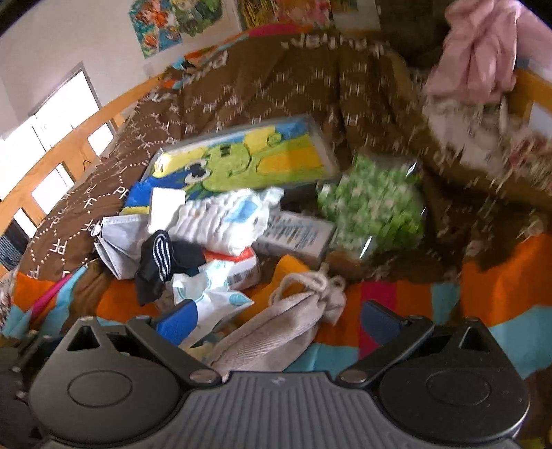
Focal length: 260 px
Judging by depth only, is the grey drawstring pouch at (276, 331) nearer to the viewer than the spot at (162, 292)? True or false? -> true
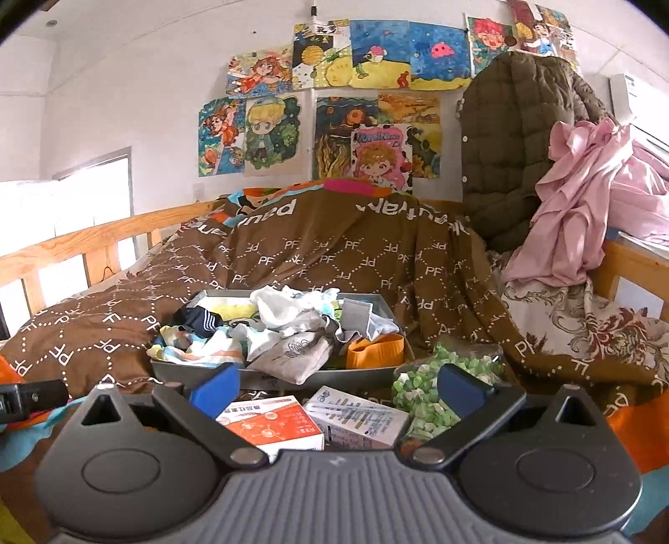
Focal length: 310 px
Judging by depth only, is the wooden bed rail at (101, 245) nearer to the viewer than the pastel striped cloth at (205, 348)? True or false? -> false
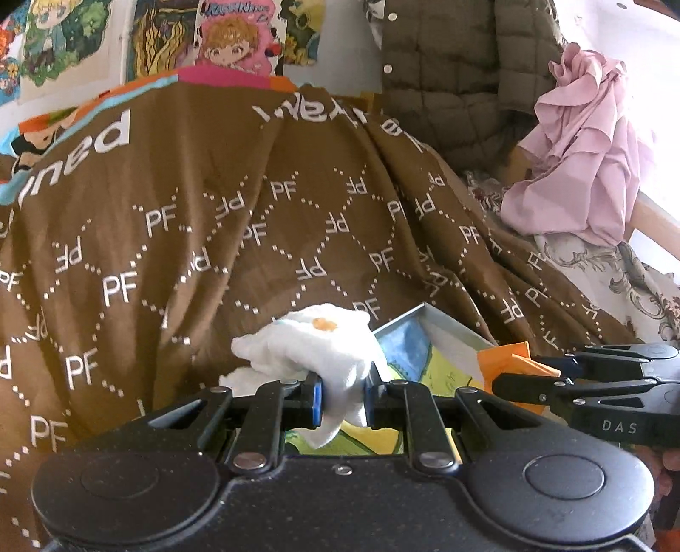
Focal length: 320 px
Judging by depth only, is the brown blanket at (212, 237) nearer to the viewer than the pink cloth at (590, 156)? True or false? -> true
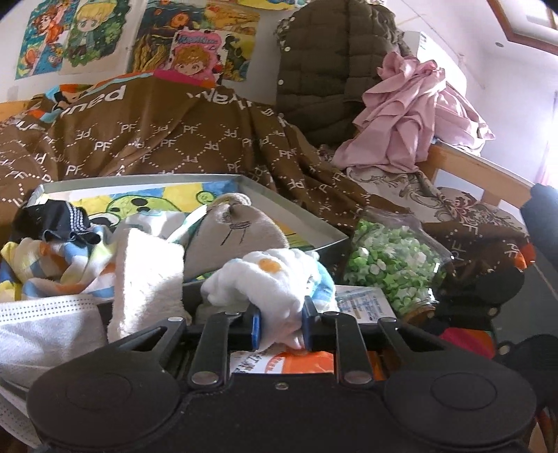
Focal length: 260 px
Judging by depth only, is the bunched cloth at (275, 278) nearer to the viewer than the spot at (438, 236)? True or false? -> true
